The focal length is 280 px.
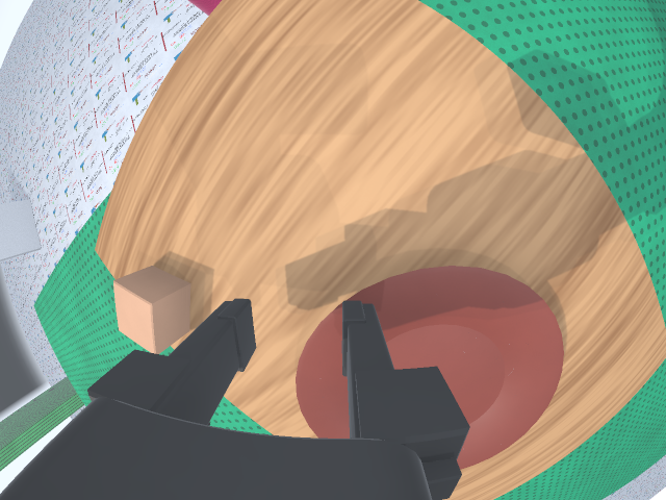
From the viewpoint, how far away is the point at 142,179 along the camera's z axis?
0.518 feet

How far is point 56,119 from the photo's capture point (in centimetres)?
94.6

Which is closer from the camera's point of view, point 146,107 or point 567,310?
point 567,310

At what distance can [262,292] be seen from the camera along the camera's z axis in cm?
15.5

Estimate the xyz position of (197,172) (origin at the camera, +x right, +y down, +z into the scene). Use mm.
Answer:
(-81, -46, 147)

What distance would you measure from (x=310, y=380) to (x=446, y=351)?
7.8 centimetres

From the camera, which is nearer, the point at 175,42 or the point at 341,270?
the point at 341,270

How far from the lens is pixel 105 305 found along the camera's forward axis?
0.653 ft

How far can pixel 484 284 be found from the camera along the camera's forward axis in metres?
0.11

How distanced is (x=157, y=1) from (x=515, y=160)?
4.797ft

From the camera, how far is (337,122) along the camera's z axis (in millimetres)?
126

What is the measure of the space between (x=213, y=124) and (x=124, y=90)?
121.2 cm

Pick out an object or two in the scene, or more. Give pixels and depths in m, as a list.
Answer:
- block [153, 307]: 0.131 m
- plate [456, 334]: 0.133 m

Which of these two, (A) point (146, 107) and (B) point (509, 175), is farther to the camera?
(A) point (146, 107)

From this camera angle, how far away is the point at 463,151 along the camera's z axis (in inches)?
4.60

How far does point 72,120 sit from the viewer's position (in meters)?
0.91

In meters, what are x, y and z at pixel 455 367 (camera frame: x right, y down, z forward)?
(0.069, 0.066, 0.137)

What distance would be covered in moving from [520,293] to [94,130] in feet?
5.09
